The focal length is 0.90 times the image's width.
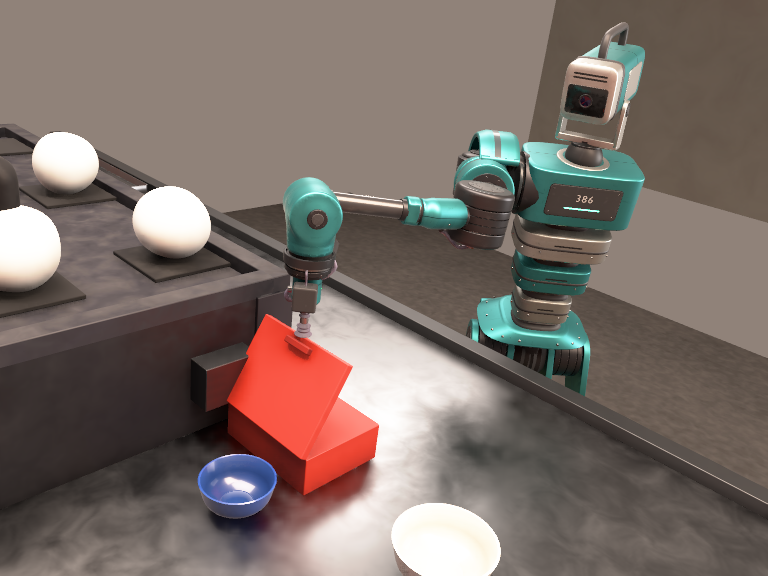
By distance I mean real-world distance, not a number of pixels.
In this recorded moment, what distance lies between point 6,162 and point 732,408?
9.974 ft

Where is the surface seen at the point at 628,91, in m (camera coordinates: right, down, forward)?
(0.455, -0.366, 1.298)

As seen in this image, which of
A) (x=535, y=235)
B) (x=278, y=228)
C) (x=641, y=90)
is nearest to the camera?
(x=535, y=235)

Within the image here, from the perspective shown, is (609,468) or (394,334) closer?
(609,468)

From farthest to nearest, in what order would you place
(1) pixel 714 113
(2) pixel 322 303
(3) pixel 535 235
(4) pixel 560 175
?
(1) pixel 714 113, (2) pixel 322 303, (3) pixel 535 235, (4) pixel 560 175

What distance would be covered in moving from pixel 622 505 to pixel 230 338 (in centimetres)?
62.2

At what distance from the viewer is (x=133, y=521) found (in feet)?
2.86

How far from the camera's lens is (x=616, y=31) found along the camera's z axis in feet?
4.10

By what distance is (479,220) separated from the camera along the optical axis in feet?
3.39

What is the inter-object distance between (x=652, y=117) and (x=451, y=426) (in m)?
6.31

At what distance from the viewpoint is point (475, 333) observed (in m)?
1.57

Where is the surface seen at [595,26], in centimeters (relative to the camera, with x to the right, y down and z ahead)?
(208.0, -257.2, 685.5)

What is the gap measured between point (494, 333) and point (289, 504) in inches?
28.77

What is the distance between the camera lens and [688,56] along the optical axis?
631.6 centimetres

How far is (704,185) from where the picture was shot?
21.184 feet

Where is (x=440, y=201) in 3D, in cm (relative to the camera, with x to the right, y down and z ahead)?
(8.2, -12.5, 101.1)

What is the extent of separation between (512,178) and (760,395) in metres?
2.49

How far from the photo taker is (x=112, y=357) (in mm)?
900

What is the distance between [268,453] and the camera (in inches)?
38.86

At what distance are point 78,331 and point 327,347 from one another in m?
0.56

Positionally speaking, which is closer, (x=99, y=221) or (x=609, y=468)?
(x=609, y=468)

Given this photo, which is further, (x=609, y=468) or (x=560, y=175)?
(x=560, y=175)

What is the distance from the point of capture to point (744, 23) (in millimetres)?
5948
